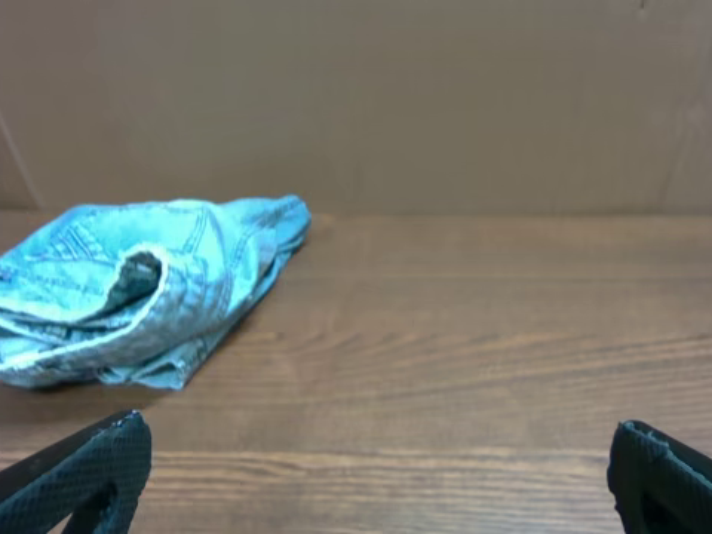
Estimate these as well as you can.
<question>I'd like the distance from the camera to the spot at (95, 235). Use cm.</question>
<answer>45.1</answer>
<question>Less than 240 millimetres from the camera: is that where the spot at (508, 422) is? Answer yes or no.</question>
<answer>No</answer>
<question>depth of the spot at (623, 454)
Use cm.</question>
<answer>8.8</answer>
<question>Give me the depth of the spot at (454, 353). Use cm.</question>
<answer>38.1</answer>
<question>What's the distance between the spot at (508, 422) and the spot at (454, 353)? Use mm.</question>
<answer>76</answer>
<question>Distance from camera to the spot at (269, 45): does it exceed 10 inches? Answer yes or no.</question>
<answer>Yes</answer>
